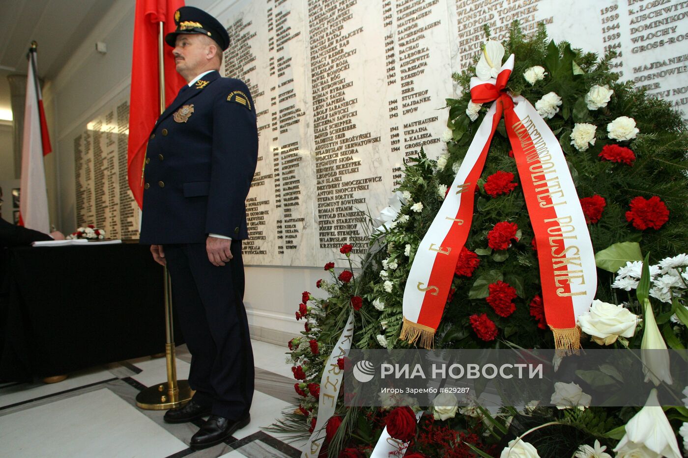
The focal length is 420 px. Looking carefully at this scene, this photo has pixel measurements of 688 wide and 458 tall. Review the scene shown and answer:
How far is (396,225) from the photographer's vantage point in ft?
4.50

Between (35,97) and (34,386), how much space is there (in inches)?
170

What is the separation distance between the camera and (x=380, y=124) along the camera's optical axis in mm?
2191

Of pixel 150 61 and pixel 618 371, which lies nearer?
pixel 618 371

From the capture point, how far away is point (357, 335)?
1362 millimetres

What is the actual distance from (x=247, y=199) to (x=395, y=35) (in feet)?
5.25

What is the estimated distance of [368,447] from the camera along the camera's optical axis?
1129 mm

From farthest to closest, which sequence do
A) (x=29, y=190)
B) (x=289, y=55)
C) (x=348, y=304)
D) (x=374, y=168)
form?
(x=29, y=190) → (x=289, y=55) → (x=374, y=168) → (x=348, y=304)

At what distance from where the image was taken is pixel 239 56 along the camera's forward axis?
3.19 meters

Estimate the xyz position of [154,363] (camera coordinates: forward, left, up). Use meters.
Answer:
(2.64, 1.20, -0.85)

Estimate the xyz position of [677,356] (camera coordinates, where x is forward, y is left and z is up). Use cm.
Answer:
(80, -64, -24)

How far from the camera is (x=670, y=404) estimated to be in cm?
74

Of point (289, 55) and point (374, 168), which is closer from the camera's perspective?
point (374, 168)

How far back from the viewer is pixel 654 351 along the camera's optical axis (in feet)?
2.42

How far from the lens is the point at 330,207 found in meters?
2.45

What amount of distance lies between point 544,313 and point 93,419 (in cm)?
186

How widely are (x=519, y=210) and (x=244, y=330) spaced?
1.06 meters

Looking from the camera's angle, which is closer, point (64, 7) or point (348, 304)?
point (348, 304)

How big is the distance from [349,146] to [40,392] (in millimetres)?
2121

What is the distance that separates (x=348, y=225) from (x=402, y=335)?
125cm

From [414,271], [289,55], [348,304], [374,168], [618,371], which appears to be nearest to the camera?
[618,371]

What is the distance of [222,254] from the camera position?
147cm

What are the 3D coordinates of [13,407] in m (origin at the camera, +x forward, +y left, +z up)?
(2.01, 1.60, -0.86)
